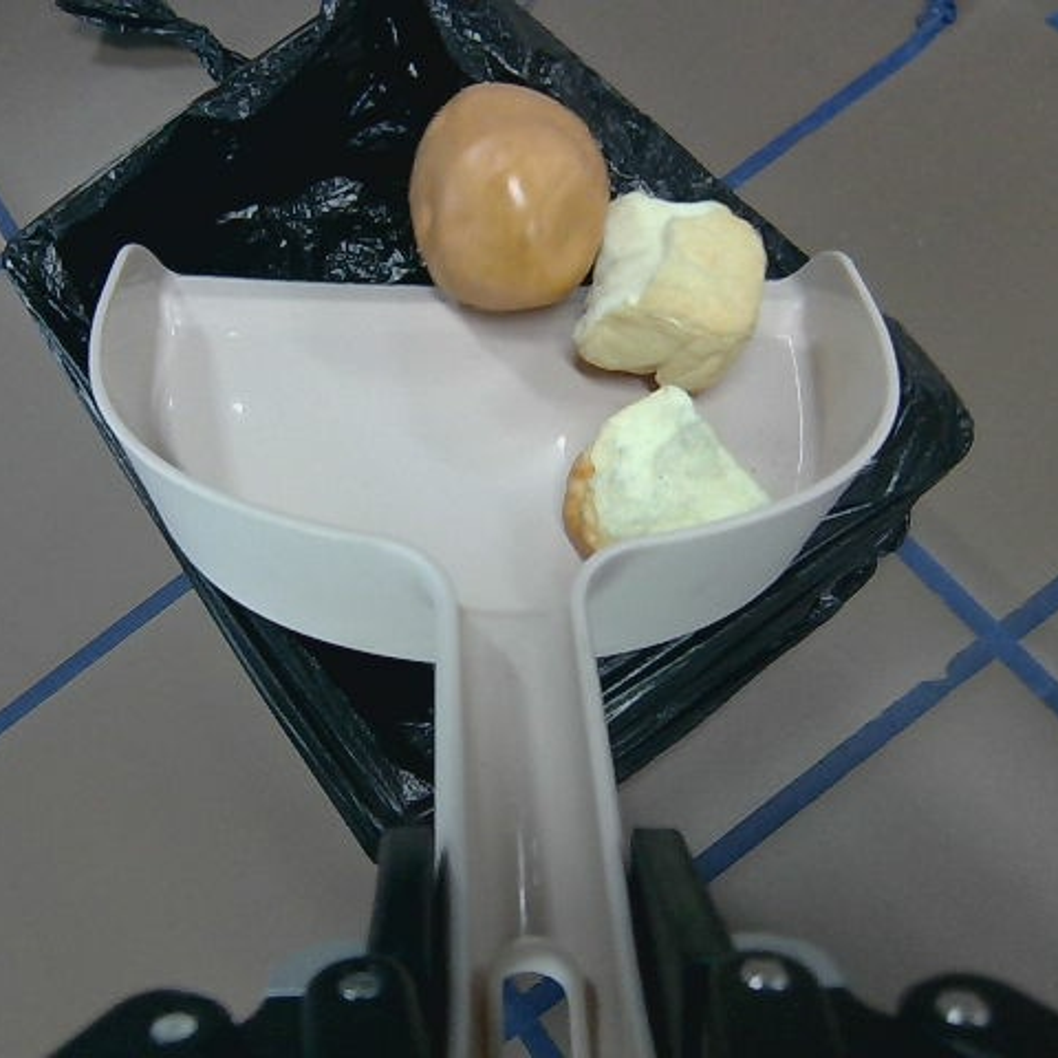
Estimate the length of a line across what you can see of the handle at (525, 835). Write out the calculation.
Real span ≈ 2.6 cm
Endpoints: (439, 841), (620, 830)
Apparent span = √((620 − 439)² + (841 − 830)²) = 181 px
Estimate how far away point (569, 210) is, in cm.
28.0
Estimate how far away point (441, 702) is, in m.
0.16
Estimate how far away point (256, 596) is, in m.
0.21
